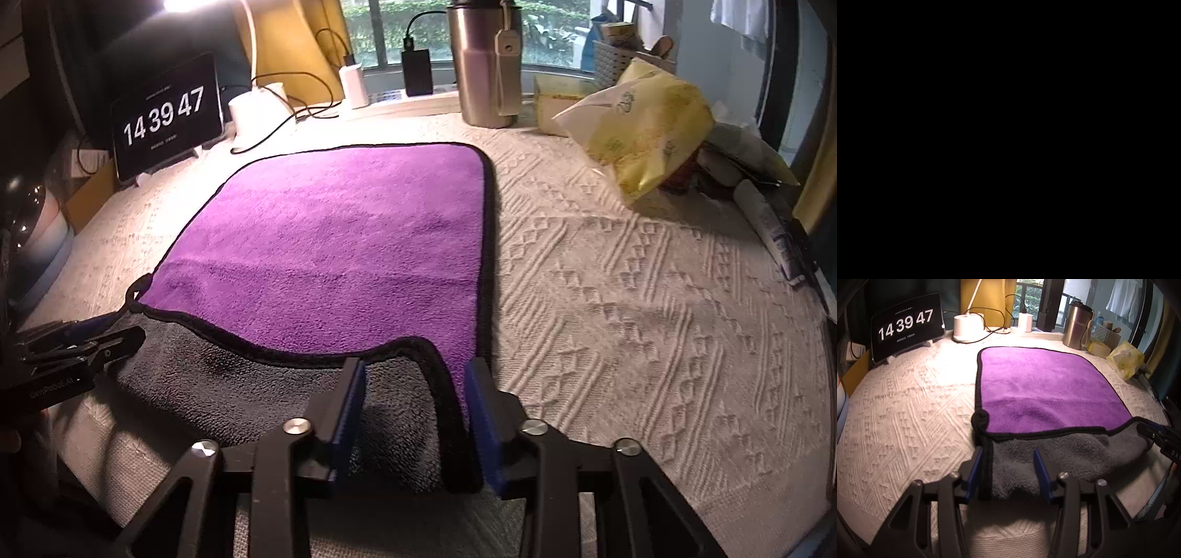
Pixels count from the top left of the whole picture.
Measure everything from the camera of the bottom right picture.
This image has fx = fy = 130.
Q: Which of these two is further from the camera: the white textured tablecloth at pixel column 901, row 419, the purple towel at pixel column 1043, row 386?
A: the purple towel
Q: closer to camera: the surface at column 907, row 459 or the surface at column 948, row 483?
A: the surface at column 948, row 483
Q: What's the z-distance of the surface at column 1086, row 430 from the camera in millimeters? No need to be exact.
A: 134 millimetres
Q: Depth of the surface at column 1046, row 413 from the viewer in millimeters? No need to be exact.
A: 165 millimetres
Q: As seen in the photo, which lies farther from the camera: the surface at column 1067, row 483 or the surface at column 958, row 439?
A: the surface at column 958, row 439
Q: In this picture, how far from the camera is the surface at column 974, row 421 in millimeters? No need to be exact.
A: 141 millimetres
